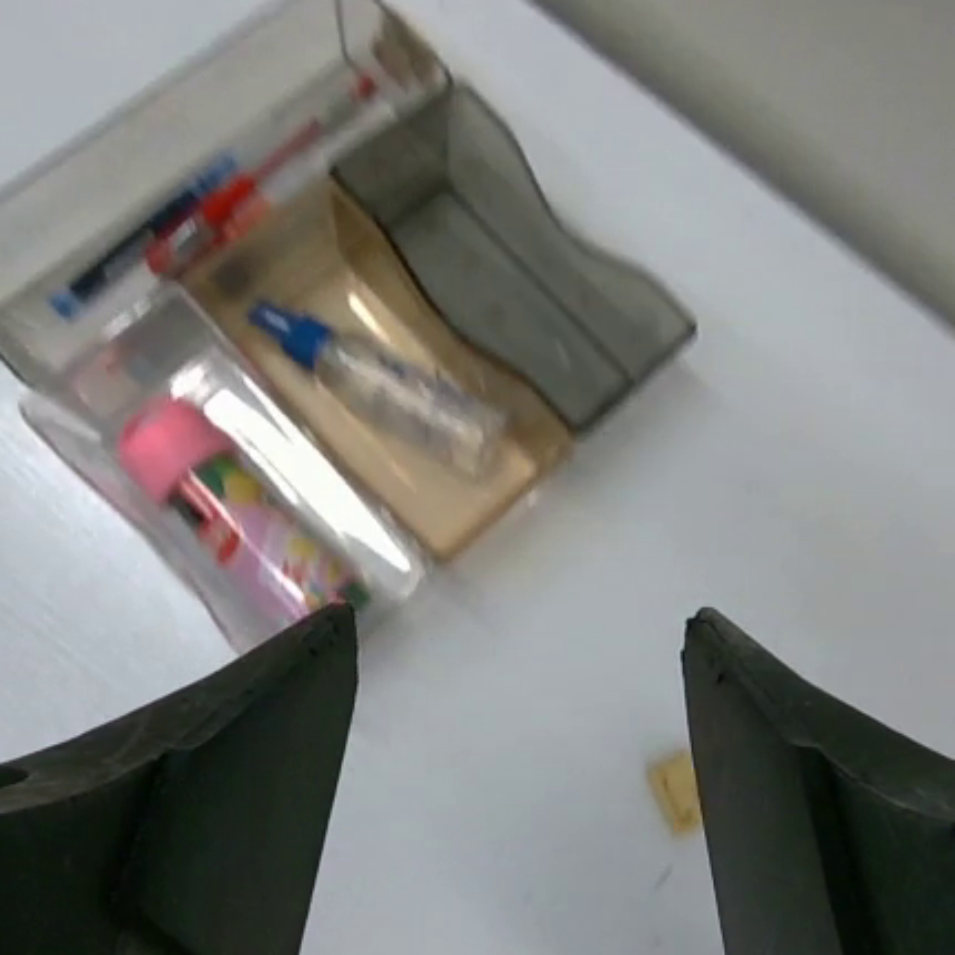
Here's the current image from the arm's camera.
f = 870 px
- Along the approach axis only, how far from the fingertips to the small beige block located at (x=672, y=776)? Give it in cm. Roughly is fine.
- 9 centimeters.
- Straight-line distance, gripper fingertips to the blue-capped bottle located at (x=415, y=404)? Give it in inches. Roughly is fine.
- 11 inches.
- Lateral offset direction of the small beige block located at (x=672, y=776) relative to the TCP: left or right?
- Right.
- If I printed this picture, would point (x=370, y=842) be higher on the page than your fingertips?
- No.
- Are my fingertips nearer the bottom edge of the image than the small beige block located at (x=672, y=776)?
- No.
